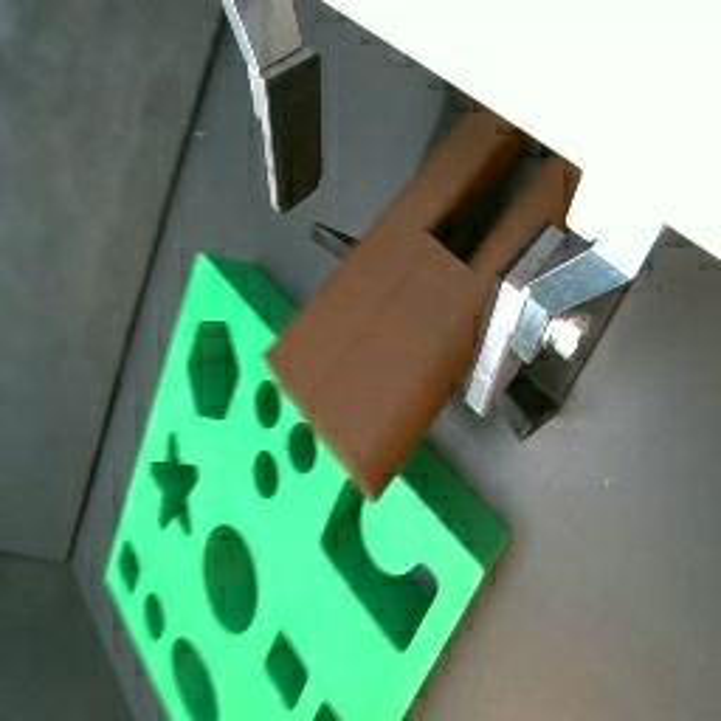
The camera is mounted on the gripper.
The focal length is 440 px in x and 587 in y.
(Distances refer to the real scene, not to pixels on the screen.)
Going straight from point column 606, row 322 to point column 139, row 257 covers 372 millimetres.
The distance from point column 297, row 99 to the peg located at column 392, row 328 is 71 millimetres.
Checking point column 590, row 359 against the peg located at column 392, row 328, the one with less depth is the peg located at column 392, row 328.
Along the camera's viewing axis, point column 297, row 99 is 153 millimetres out.
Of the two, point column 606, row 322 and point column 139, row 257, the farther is point column 139, row 257.
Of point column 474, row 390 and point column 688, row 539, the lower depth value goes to point column 474, row 390.
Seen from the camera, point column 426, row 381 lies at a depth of 163 millimetres.
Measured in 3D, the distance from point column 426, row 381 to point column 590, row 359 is 102 millimetres.
